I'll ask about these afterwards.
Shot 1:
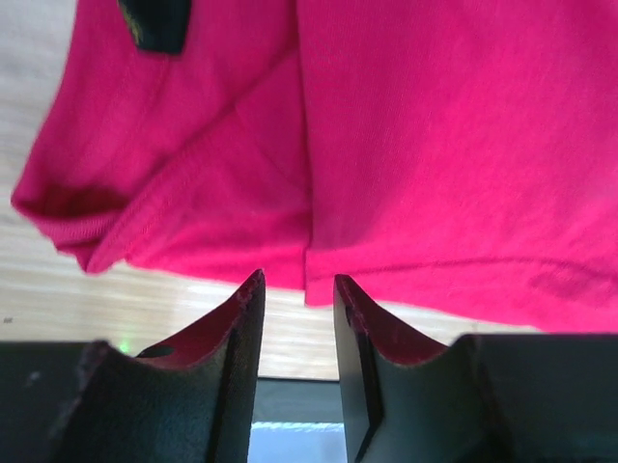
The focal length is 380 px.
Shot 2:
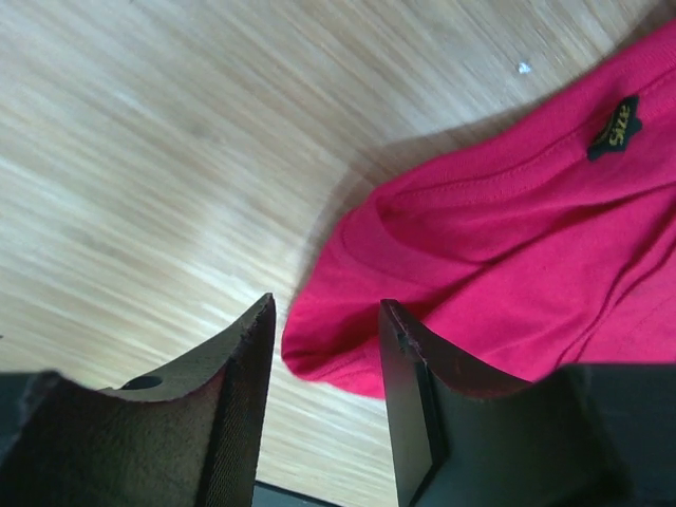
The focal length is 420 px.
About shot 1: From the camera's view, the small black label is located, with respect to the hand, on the left.
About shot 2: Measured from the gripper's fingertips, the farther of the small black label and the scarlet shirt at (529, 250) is the small black label.
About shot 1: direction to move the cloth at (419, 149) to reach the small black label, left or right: left
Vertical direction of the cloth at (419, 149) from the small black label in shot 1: down
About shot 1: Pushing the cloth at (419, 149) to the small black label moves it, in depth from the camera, closer
